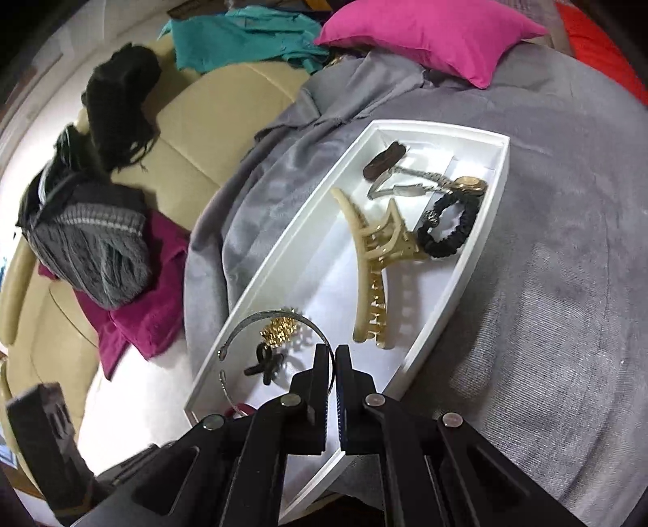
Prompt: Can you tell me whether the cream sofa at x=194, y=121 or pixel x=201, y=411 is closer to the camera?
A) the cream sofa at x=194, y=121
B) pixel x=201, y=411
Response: B)

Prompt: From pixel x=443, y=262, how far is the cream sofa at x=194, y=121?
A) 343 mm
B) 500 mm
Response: B)

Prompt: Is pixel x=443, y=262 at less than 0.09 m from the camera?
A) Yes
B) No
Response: B)

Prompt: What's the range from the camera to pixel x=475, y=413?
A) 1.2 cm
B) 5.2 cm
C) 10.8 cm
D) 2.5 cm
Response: C)

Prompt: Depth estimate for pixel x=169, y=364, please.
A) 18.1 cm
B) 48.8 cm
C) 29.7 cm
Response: C)

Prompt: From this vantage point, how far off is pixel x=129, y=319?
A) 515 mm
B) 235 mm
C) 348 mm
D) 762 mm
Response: C)

